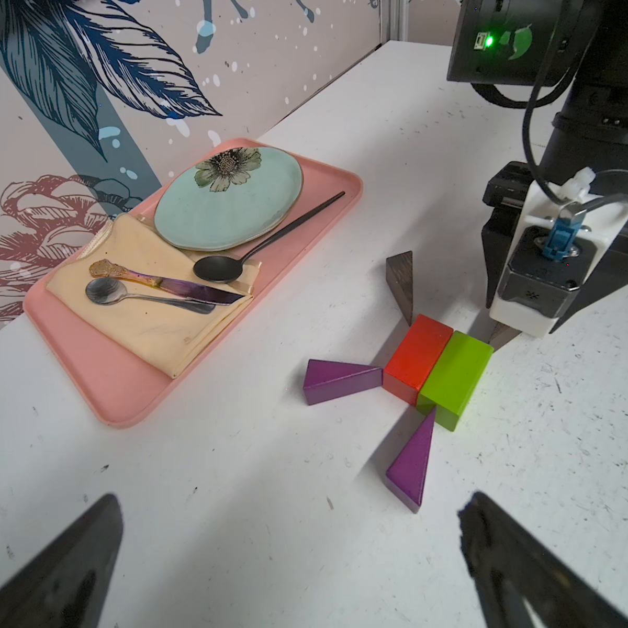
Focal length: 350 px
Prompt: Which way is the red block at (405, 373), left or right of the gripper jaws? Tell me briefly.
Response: Should be right.

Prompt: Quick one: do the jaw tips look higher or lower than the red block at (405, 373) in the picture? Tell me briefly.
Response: The jaw tips are lower in the picture.

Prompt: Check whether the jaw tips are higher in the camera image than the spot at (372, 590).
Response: Yes.

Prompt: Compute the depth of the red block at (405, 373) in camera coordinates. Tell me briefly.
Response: Roughly 26.5 cm.

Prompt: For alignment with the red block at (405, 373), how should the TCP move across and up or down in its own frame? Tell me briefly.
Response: Move 8.6 cm right and 7.4 cm down.

